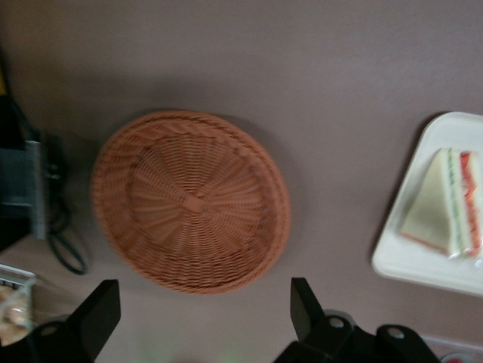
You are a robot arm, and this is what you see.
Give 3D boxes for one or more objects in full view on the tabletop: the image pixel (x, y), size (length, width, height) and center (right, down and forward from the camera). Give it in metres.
- brown wicker basket: [190, 201]; [0.281, 0.279, 0.060]; [-0.073, 0.036, 0.445] m

